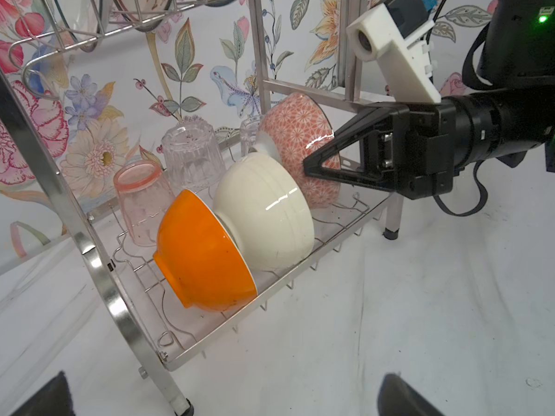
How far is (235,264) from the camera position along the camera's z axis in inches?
9.68

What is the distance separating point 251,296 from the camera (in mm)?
263

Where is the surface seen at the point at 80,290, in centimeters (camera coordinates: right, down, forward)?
(-26.8, 10.4, 38.6)

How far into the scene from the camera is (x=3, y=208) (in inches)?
16.93

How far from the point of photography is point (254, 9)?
43.6 centimetres

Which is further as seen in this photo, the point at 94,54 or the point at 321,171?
the point at 94,54

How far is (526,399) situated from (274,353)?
7.91 inches

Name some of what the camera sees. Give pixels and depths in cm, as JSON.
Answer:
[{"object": "red-patterned bowl", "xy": [291, 137], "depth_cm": 29.4}, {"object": "cream bowl", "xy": [261, 214], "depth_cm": 27.9}, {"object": "dish rack", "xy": [1, 104], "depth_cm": 15.2}]

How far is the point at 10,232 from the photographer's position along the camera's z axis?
1.463 ft

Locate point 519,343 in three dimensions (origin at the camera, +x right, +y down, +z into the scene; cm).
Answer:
(21.0, 11.3, 31.7)

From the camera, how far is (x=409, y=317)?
33.9 cm

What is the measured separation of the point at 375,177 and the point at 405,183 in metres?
0.024

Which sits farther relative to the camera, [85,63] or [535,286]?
[85,63]

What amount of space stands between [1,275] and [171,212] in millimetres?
368

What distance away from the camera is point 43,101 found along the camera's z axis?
0.432 metres

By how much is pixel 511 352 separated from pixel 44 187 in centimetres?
39.7

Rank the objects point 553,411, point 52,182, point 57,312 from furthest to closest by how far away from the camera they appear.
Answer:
point 57,312 → point 553,411 → point 52,182

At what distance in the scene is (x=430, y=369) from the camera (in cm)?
30.0
